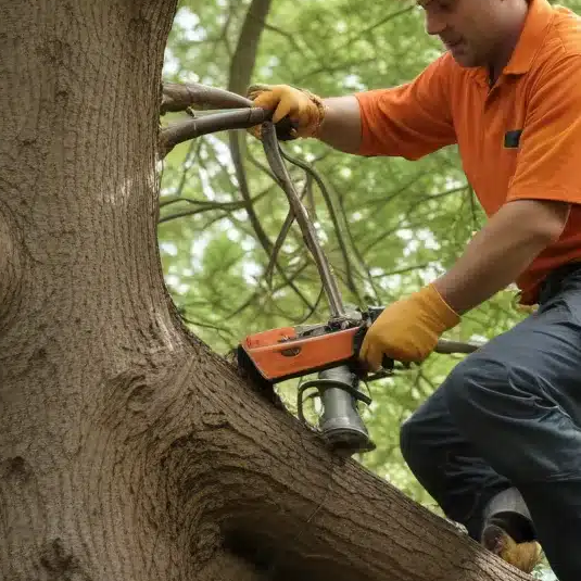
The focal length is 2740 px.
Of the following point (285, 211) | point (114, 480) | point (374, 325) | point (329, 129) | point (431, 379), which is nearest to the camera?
point (114, 480)

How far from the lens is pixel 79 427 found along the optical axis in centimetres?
449

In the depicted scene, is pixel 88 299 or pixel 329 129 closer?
pixel 88 299

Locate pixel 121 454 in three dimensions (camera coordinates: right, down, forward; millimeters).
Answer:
(-279, 270, 4532)

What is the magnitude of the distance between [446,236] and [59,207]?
18.8 feet

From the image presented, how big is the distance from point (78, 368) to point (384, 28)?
10007 mm

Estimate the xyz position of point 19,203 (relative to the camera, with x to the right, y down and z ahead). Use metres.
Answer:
(-0.47, -0.15, 4.79)

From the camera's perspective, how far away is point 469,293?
17.9 feet

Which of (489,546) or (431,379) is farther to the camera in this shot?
(431,379)

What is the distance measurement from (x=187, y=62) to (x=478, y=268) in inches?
635

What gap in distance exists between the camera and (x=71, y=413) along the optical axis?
4497mm

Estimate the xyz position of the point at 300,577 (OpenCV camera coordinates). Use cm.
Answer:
(2, 52, 495)

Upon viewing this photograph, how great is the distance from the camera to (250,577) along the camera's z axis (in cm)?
491

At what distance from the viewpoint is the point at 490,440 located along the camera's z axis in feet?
16.5

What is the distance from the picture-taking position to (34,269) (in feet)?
15.4

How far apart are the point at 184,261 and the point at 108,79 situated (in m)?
14.4

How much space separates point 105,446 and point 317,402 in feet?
5.54

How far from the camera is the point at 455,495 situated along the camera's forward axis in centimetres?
609

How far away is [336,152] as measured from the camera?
14226 mm

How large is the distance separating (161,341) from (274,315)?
265 inches

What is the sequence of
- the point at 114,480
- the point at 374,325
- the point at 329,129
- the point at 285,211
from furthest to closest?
the point at 285,211, the point at 329,129, the point at 374,325, the point at 114,480

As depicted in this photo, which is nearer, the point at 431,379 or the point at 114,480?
the point at 114,480

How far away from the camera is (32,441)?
444 centimetres
